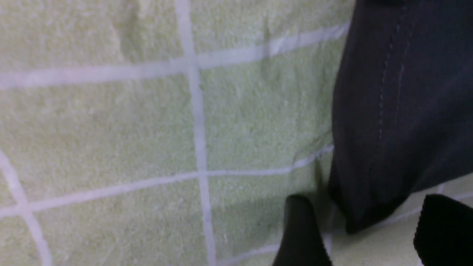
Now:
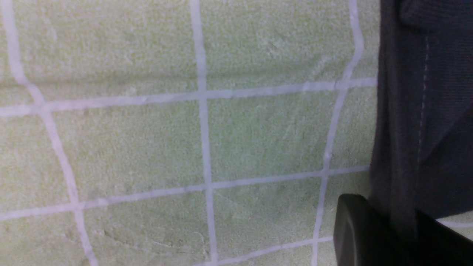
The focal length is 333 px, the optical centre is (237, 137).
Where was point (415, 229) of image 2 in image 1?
on the gripper
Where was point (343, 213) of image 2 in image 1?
on the gripper
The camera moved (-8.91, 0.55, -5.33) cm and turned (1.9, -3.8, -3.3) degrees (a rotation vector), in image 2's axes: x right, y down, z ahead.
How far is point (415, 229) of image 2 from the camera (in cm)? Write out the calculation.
In image 1: it moves with the camera, so can't triangulate
Estimated depth ≈ 9.5 cm
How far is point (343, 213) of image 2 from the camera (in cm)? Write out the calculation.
In image 1: it moves with the camera, so can't triangulate
Estimated depth ≈ 10.9 cm
